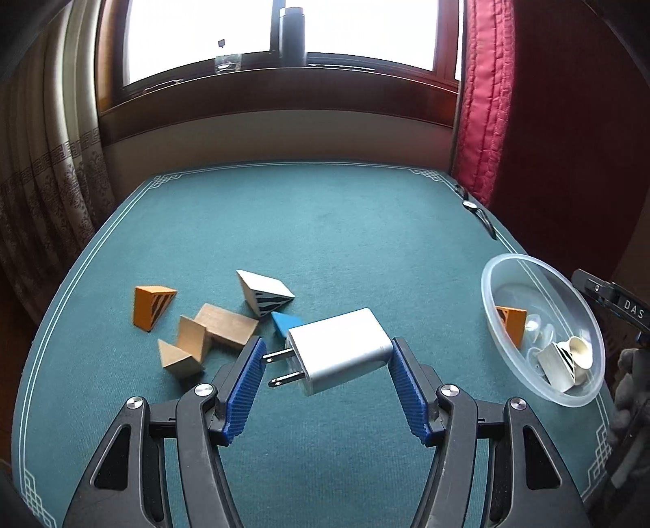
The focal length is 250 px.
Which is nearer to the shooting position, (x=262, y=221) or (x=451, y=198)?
(x=262, y=221)

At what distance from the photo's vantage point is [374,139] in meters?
0.575

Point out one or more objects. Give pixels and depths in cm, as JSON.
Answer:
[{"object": "white wall charger", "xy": [339, 355], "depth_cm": 10.4}]

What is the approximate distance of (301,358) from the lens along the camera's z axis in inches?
4.01

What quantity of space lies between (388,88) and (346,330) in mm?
636

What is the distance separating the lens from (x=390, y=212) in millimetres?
391

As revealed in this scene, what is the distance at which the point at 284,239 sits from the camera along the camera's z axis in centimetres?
32.1

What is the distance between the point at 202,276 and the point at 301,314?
12.7cm

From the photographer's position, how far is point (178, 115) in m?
0.467

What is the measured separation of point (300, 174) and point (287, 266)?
0.917 feet

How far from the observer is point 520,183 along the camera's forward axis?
395mm

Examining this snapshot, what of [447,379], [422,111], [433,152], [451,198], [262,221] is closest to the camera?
[447,379]

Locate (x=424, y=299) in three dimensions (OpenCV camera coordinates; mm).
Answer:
(109, 28, 258)

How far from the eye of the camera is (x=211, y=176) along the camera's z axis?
1.560 ft

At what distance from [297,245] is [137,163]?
0.620 meters

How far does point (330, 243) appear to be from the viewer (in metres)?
0.320

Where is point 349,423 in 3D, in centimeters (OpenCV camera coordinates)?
(1.9, 11.2, 16.4)

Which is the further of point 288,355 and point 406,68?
point 406,68
